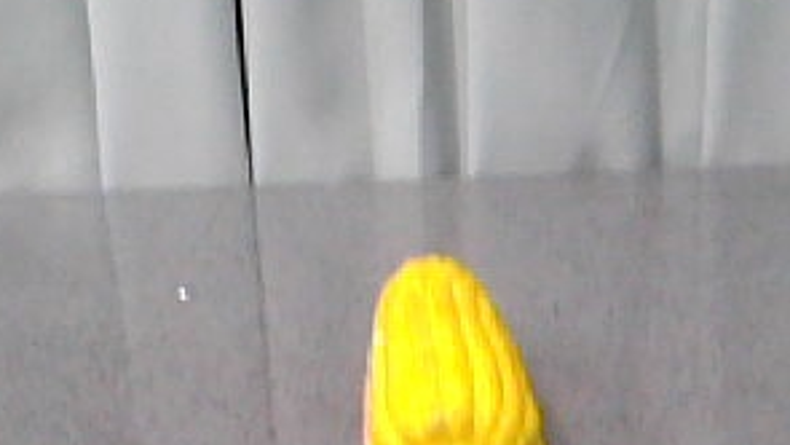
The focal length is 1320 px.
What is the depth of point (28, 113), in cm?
79.2
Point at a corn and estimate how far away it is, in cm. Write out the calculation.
Location: (453, 424)
Edge pixels: (365, 398), (534, 398)
Size in the image = 534 - 365 = 169 px
Physical size ~ 5.0 cm
Distance from the camera = focal length * physical size / size in the image = 1320 * 5.0 / 169 = 39.1 cm
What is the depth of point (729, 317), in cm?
54.1
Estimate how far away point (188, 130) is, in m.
0.787
